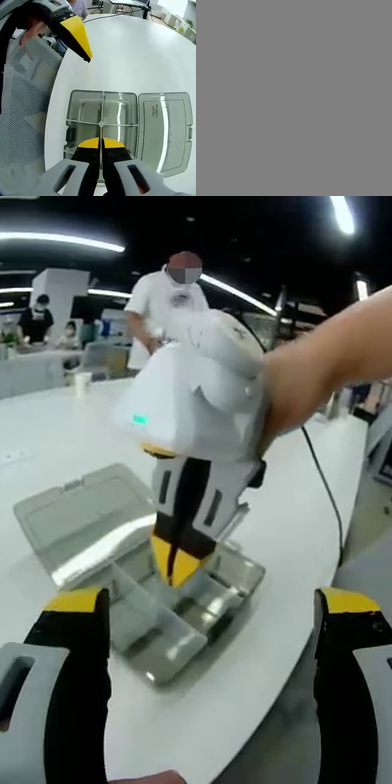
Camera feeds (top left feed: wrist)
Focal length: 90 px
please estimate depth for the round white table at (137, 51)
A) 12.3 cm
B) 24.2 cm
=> B
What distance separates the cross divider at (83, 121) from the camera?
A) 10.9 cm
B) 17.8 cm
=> B
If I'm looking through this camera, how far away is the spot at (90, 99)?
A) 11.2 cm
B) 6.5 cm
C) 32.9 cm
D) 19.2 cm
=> D
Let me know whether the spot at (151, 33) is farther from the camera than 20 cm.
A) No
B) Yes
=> B
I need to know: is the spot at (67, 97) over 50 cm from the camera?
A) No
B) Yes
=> A
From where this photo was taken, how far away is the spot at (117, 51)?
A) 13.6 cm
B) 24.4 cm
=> B
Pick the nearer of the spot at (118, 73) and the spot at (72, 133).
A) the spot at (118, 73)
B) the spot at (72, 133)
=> B
